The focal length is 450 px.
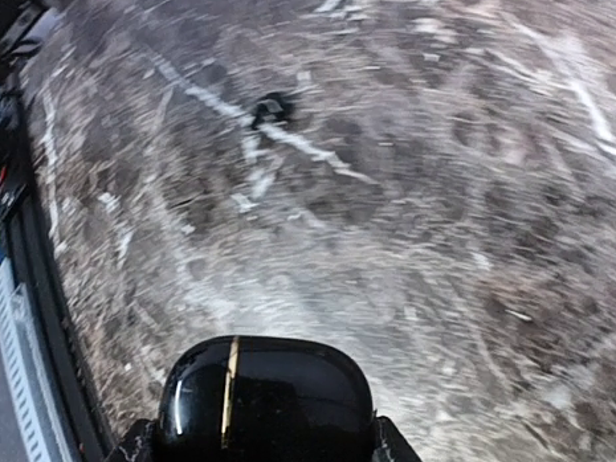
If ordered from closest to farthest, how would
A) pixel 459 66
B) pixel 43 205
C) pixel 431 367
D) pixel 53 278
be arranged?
pixel 431 367
pixel 459 66
pixel 53 278
pixel 43 205

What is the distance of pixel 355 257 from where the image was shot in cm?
22.6

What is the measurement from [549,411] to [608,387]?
27 mm

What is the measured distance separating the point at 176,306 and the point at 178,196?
0.076m

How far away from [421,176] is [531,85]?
0.074 m

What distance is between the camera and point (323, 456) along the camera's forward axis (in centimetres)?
7.9

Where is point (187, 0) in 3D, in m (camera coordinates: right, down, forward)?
(-0.105, -0.207, 0.361)

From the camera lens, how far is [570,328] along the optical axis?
0.553 ft

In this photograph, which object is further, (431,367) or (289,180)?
(289,180)

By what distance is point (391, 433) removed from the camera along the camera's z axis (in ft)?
0.268

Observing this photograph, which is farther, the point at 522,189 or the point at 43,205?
the point at 43,205

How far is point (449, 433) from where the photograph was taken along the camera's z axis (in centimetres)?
18.2

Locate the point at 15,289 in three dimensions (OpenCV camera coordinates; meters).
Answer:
(-0.291, 0.062, 0.386)

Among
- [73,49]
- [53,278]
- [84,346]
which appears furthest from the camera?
[73,49]

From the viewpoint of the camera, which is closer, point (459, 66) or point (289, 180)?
point (459, 66)

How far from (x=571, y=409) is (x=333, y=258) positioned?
13.7cm

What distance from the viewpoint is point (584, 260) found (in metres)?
0.172

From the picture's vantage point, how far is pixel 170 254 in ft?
0.948

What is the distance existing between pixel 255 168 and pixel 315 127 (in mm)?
45

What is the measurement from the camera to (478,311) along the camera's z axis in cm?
19.0

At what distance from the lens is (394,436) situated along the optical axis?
81 millimetres

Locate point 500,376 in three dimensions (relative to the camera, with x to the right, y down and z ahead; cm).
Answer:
(8.4, 6.3, 17.8)

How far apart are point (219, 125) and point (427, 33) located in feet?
0.485
